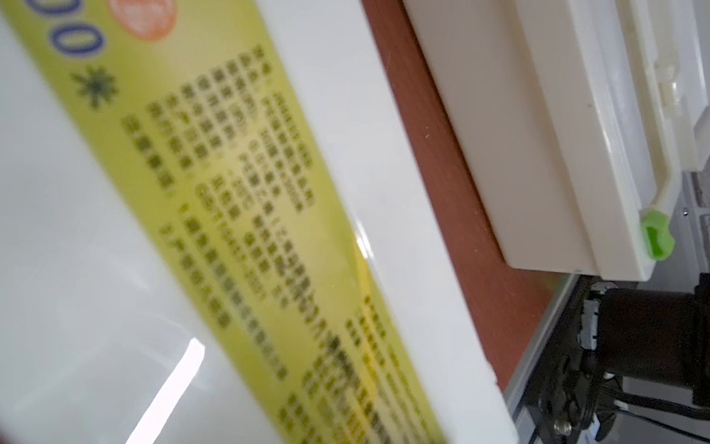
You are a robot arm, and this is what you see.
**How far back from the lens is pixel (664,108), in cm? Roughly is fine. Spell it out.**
Twenty-five centimetres.

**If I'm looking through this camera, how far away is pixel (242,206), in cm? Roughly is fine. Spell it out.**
Six centimetres.

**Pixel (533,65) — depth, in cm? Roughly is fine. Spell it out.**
Twenty centimetres.

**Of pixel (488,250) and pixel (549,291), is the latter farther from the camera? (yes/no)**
Yes.

